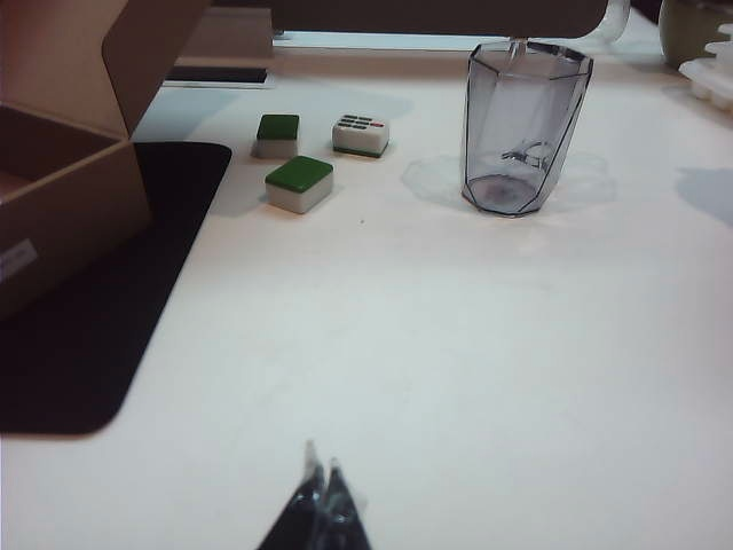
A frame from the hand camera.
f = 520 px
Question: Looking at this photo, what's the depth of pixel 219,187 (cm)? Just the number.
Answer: 40.2

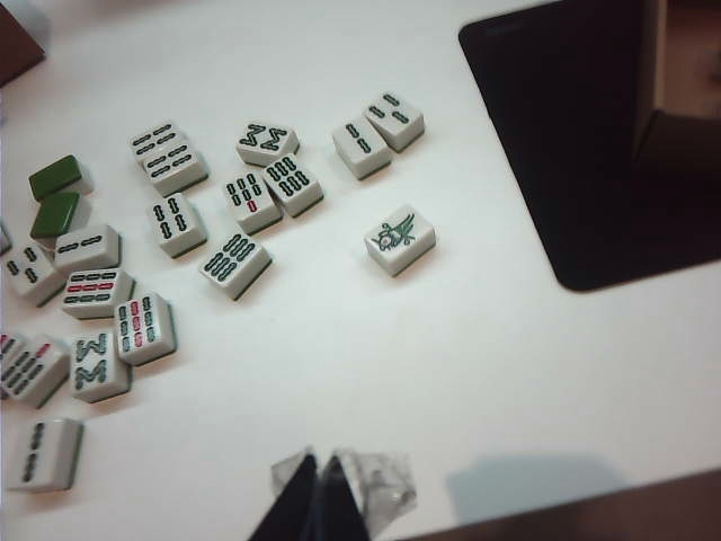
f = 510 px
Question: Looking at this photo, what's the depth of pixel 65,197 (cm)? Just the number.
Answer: 44.5

